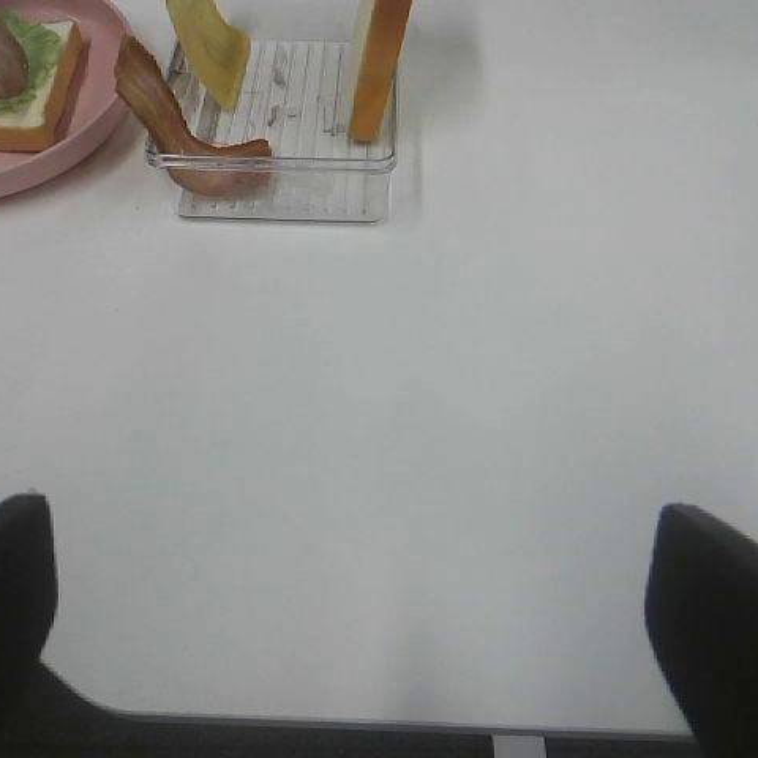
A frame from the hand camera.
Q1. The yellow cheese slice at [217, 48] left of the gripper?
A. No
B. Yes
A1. B

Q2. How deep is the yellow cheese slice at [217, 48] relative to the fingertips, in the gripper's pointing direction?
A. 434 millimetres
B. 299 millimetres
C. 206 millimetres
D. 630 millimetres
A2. A

